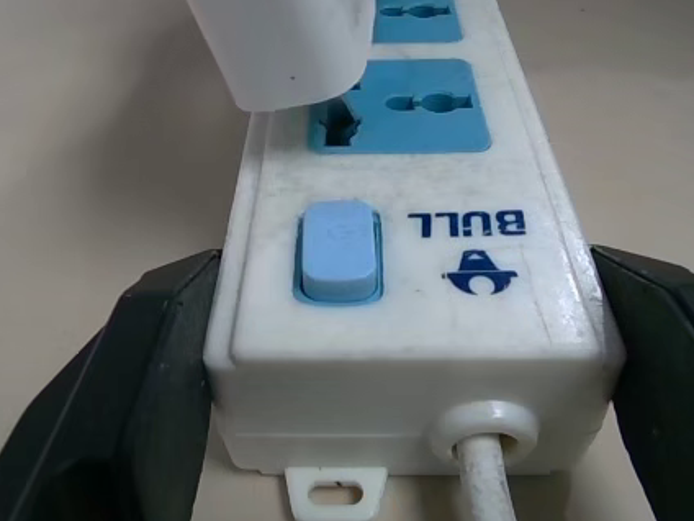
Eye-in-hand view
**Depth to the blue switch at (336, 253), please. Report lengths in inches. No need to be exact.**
About 4 inches

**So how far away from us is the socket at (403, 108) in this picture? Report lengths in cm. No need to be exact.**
About 12 centimeters

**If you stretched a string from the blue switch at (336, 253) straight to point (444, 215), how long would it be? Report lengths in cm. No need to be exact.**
About 2 centimeters

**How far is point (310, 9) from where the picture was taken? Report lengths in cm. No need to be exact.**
About 9 centimeters

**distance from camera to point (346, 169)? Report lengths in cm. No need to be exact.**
About 11 centimeters

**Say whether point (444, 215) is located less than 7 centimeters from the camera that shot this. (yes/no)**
No

